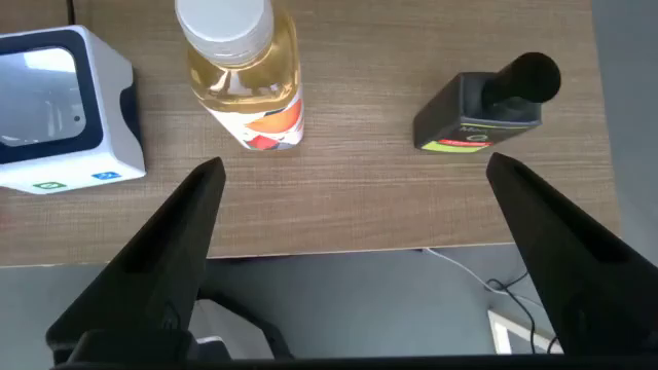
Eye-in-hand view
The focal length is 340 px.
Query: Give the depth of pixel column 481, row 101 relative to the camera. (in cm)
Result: The camera is 28.5 cm from pixel column 481, row 101.
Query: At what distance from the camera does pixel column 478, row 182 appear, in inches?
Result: Pixel column 478, row 182 sits about 15.1 in away.
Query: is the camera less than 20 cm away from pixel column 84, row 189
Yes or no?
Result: no
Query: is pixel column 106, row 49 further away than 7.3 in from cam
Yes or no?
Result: yes
